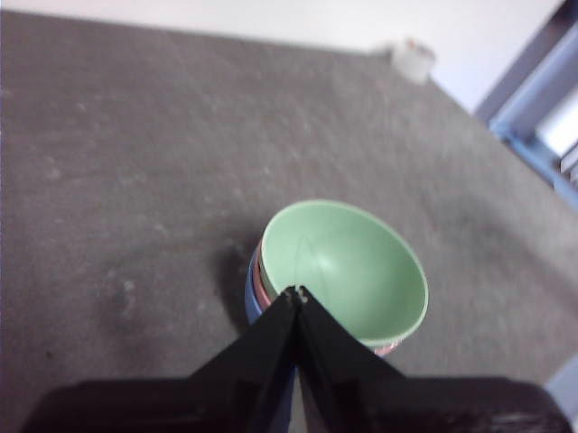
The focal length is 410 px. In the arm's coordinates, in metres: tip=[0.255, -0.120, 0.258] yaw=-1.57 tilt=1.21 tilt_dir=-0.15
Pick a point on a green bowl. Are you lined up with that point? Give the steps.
Green bowl: at (328, 247)
Going straight down, the gripper lands: below the picture
Offset right in the picture ≈ 0.108 m
Offset up in the picture ≈ 0.221 m
Picture right, in the arm's axes = (cos(yaw), sin(yaw)) = (cos(-1.57), sin(-1.57)) = (0.001, -1.000)
Picture up, in the arm's axes = (-sin(yaw), cos(yaw)) = (1.000, 0.001)
Move = offset right × picture right + offset up × picture up = 0.108 × (0.001, -1.000) + 0.221 × (1.000, 0.001) = (0.221, -0.108) m
New position = tip + move = (0.255, -0.120) + (0.221, -0.108) = (0.476, -0.228) m
Distance to move = √(0.221² + (-0.108)²) = 0.246 m
Lined up (within 0.02 m)? 0.246 ≥ 0.02, so no
